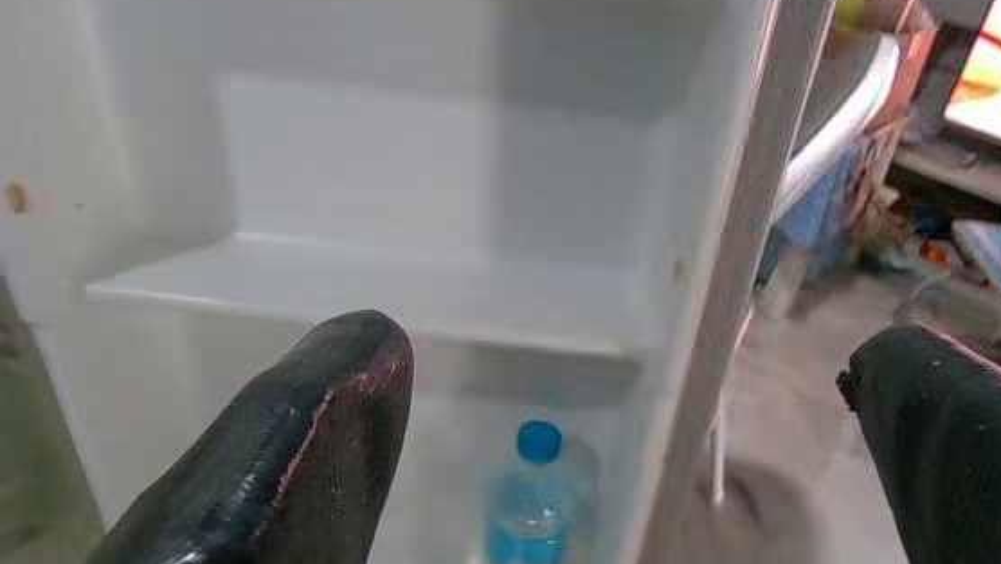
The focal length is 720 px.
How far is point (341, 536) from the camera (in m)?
0.075
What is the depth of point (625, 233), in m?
0.425
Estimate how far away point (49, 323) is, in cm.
40.0
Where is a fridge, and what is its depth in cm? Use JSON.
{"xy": [494, 116], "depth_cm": 39.1}
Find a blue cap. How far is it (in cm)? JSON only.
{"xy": [537, 440], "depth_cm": 49.1}
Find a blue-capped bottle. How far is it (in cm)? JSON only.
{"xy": [530, 494], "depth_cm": 50.4}
